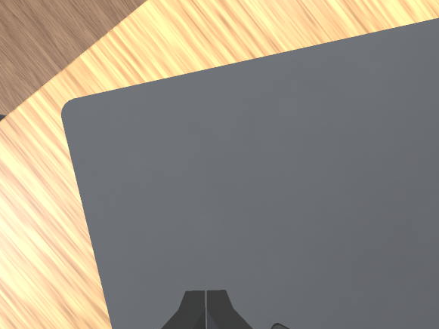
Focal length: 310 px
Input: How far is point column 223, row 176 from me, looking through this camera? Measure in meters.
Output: 0.245
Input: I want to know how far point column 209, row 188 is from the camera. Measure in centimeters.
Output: 24.5
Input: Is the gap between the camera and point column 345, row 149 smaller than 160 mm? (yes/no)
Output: No
